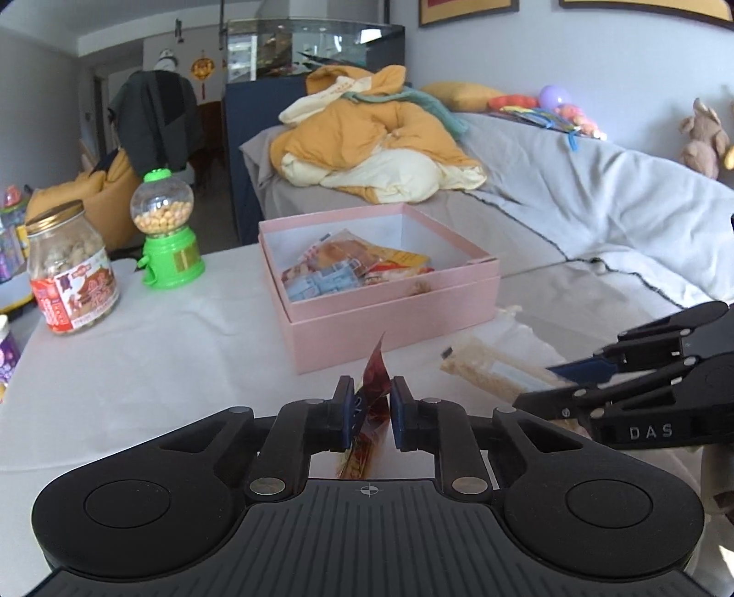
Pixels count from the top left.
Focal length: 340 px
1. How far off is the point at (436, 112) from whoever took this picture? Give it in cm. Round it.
Around 108 centimeters.
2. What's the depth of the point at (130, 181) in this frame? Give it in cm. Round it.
Around 116 centimeters.
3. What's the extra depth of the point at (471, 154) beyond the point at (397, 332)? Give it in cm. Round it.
Around 82 centimeters.
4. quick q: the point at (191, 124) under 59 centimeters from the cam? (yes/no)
No.
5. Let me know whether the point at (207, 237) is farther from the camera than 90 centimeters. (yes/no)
Yes.
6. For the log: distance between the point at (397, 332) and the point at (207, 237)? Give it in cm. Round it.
Around 201 centimeters.
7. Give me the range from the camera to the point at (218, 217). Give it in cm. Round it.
Around 224 centimeters.
